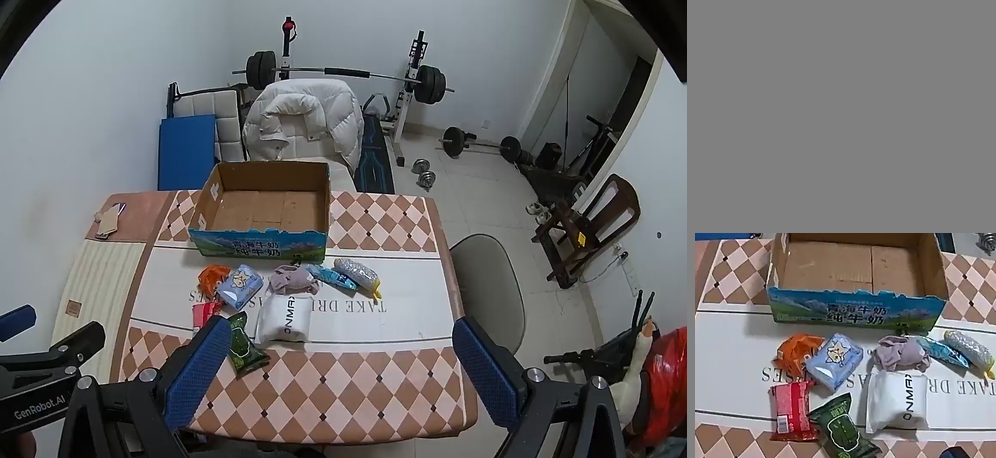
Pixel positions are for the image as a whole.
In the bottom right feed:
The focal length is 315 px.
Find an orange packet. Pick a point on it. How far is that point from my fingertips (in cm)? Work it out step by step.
Where the fingertips would meet: at (806, 437), depth ≈ 13.1 cm
Orange packet: at (795, 352), depth ≈ 57.0 cm
Ahead = object depth - fingertip depth = 57.0 - 13.1 = 43.9 cm
Right of the fingertips ≈ -2.2 cm
Down from the fingertips ≈ -4.0 cm
Distance = sqrt(ahead^2 + right^2 + down^2) = sqrt(43.9^2 + (-2.2)^2 + (-4.0)^2) = 44.1 cm
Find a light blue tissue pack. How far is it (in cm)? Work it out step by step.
Location: (836, 362)
Edge pixels: (817, 381), (851, 339)
Apparent size = sqrt((851 - 817)^2 + (381 - 339)^2) = 54 px
Actual size ≈ 10.4 cm
Depth = focal length * actual size / apparent size = 315 * 10.4 / 54 = 60.7 cm
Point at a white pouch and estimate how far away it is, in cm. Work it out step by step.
Location: (897, 408)
Edge pixels: (896, 428), (898, 372)
Apparent size = sqrt((898 - 896)^2 + (428 - 372)^2) = 56 px
Actual size ≈ 9.7 cm
Depth = focal length * actual size / apparent size = 315 * 9.7 / 56 = 54.6 cm
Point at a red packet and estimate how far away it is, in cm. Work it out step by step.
Location: (792, 411)
Edge pixels: (792, 382), (794, 441)
Apparent size = sqrt((794 - 792)^2 + (441 - 382)^2) = 59 px
Actual size ≈ 10.5 cm
Depth = focal length * actual size / apparent size = 315 * 10.5 / 59 = 56.1 cm
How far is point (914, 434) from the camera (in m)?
0.536
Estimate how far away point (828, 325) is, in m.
0.636
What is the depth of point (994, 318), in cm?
64.4
